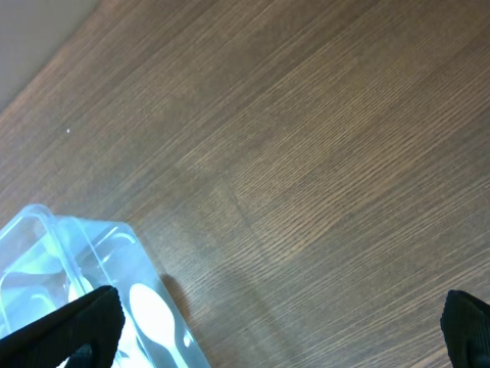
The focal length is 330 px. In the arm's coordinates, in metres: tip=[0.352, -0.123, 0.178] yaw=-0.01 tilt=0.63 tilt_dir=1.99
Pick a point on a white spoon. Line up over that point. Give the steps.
White spoon: pixel (149, 310)
Going straight down, the gripper lands at: (349, 255)
Gap right in the picture ≈ -0.184 m
Gap up in the picture ≈ -0.055 m
Picture right, in the arm's axes = (cos(yaw), sin(yaw)) = (cos(-0.01), sin(-0.01)) = (1.000, -0.010)
Picture up, in the arm's axes = (-sin(yaw), cos(yaw)) = (0.010, 1.000)
Move = gap right * picture right + gap up * picture up = -0.184 * (1.000, -0.010) + (-0.055) * (0.010, 1.000) = (-0.185, -0.053) m
Goal = tip + move = (0.352, -0.123) + (-0.185, -0.053) = (0.167, -0.176) m
Distance to move = sqrt((-0.185)^2 + (-0.053)^2) = 0.192 m
Lined up before moving (within 0.02 m)? 0.192 >= 0.02, so no
